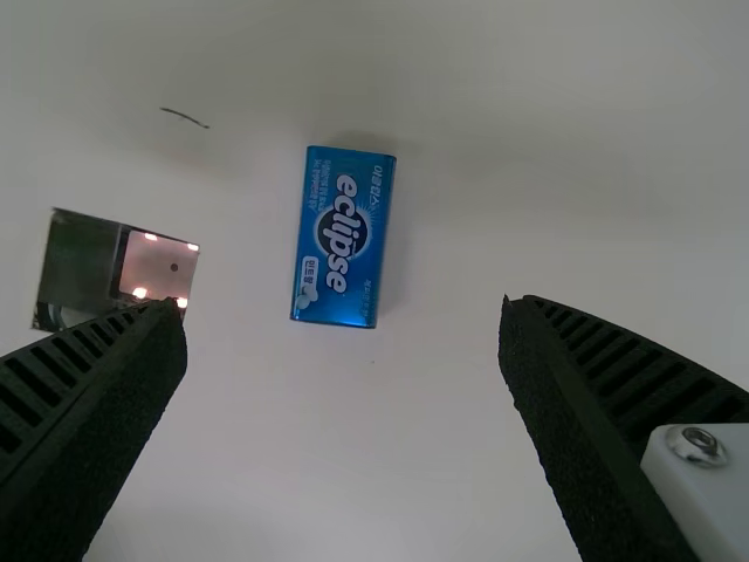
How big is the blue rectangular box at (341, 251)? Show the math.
Real size ≈ 7.1 cm
Opposite edges: (334, 323), (351, 150)
Size in pixels = √((351 − 334)² + (323 − 150)²) = 174 px
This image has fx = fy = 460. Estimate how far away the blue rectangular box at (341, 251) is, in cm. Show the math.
Depth = focal length × real size / size in pixels = 460 × 7.1 / 174 = 18.8 cm
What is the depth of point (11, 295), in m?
0.216
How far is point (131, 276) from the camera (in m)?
0.217
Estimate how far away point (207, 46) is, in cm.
20.5
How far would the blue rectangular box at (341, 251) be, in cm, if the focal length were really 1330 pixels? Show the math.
Depth = focal length × real size / size in pixels = 1330 × 7.1 / 174 = 54.3 cm
